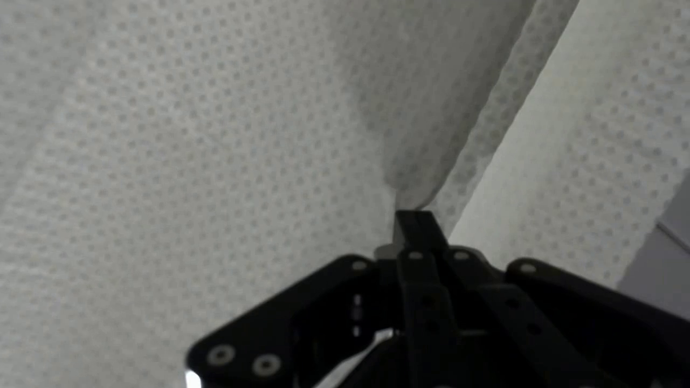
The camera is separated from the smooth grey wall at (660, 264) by 23.8 centimetres.
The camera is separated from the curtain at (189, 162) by 20.0 centimetres.
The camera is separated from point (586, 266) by 20.0 centimetres.
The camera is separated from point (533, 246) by 20.4 centimetres.
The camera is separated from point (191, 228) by 20.5 centimetres.
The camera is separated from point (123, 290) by 20.6 centimetres.
